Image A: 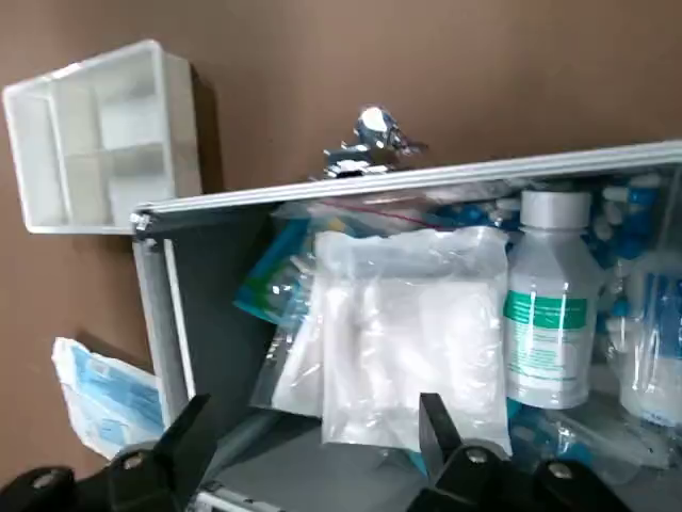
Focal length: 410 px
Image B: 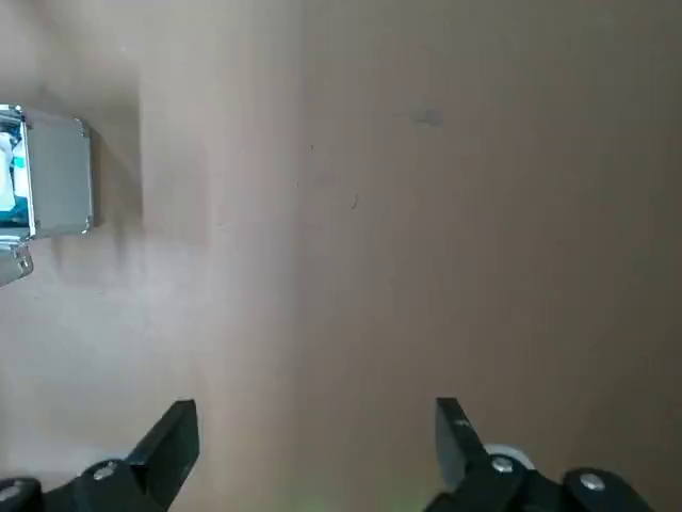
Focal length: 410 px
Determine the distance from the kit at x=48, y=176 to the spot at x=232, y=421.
The distance separating the kit at x=48, y=176 and the spot at x=232, y=421 is roughly 0.439 m.
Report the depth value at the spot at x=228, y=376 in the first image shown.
The estimated depth of the spot at x=228, y=376 in the first image shown from the camera is 0.256 m.
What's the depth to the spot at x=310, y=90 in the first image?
The camera sees the spot at x=310, y=90 in the first image at a depth of 0.282 m.
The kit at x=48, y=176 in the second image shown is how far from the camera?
The kit at x=48, y=176 in the second image shown appears at a camera distance of 0.519 m.
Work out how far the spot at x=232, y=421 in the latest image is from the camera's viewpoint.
The spot at x=232, y=421 in the latest image is at a depth of 0.659 m.
